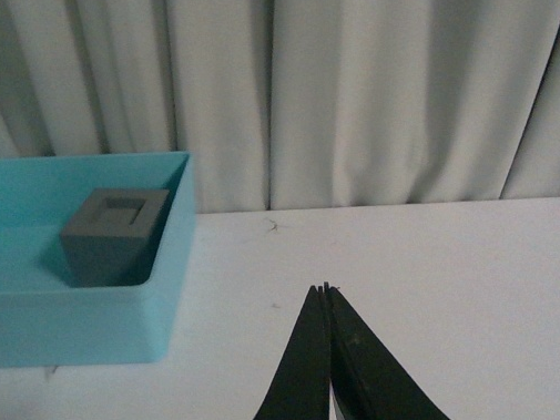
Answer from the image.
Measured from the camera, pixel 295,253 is 53.9 centimeters away.
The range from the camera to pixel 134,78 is 47.0 centimeters.
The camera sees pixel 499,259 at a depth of 52.5 centimeters.
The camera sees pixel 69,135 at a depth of 51.4 centimeters.
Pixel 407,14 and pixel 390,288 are 29.6 centimeters apart.
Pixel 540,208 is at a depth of 60.9 centimeters.
